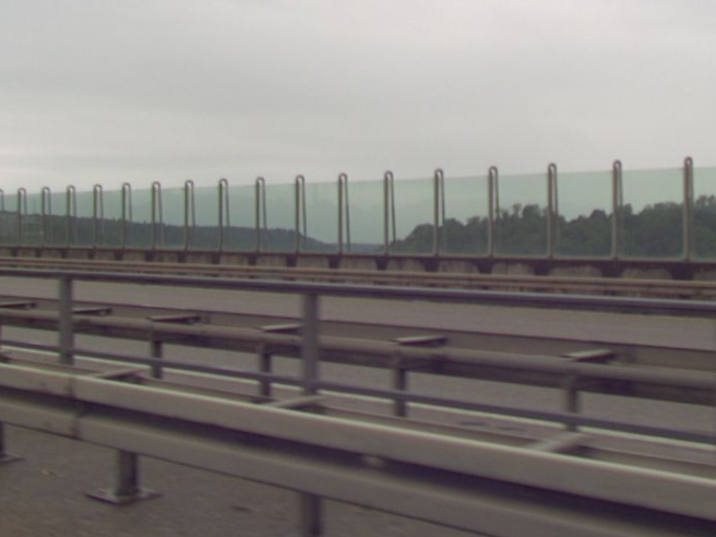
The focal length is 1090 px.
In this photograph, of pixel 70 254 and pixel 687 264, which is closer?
pixel 687 264

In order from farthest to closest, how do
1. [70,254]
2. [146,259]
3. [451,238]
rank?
[70,254]
[146,259]
[451,238]

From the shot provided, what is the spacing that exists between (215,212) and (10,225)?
1468cm

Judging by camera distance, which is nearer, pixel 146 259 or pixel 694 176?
pixel 694 176

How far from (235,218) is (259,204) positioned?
1.56m

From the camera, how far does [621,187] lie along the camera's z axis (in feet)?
90.6

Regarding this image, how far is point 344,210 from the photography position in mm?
34736

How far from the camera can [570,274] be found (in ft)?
93.8

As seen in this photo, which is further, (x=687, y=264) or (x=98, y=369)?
(x=687, y=264)

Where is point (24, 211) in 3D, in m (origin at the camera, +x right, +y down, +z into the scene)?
(-14.74, -2.49, 48.72)

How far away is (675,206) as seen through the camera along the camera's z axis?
87.2 feet

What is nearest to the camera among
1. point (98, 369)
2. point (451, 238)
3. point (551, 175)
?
point (98, 369)

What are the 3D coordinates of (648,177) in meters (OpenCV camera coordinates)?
(7.38, -2.26, 27.28)

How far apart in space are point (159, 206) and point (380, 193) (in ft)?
38.3

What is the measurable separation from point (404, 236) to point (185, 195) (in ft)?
35.7

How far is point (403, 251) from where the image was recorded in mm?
32862

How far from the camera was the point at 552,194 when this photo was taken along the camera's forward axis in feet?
95.8

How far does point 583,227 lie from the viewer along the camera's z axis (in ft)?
93.7

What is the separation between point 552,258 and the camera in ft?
96.5

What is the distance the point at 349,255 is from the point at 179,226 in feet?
29.2

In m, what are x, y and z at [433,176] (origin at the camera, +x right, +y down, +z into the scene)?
(2.25, -2.64, 31.87)

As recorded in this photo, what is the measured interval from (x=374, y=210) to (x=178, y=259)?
9792mm

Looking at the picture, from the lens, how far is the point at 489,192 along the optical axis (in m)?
30.5
